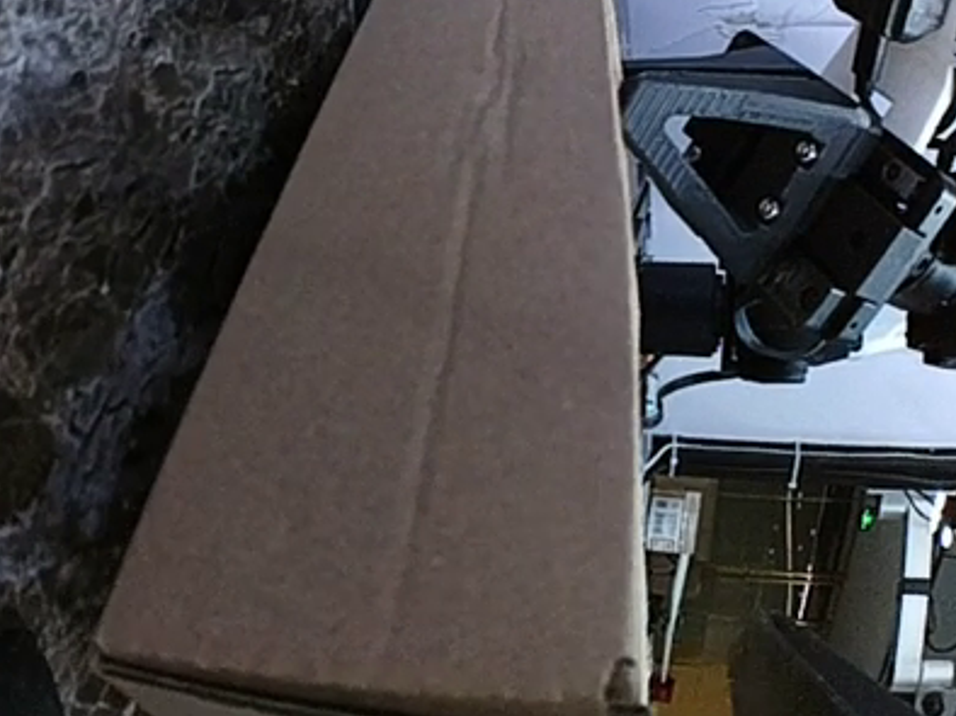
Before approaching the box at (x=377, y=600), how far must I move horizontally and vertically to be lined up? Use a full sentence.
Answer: To line the gripper up with the box at (x=377, y=600), it should move 0.3 centimeters left and 2.8 centimeters up.
